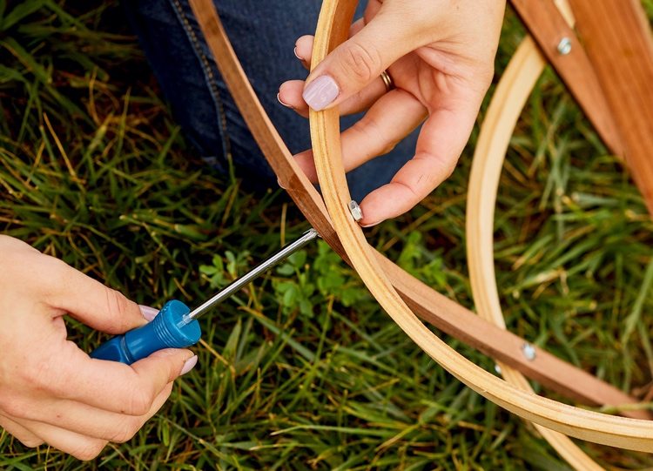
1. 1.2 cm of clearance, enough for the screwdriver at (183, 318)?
no
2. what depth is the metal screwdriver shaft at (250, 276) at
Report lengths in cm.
Roughly 52.4 cm from the viewpoint.
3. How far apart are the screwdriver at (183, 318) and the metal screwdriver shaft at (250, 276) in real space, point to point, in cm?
Roughly 3.8 cm in a straight line.
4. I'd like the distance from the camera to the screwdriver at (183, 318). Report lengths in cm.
Somewhere near 51.5 cm.
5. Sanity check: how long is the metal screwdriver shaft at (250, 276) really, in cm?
Roughly 8.1 cm at its longest.
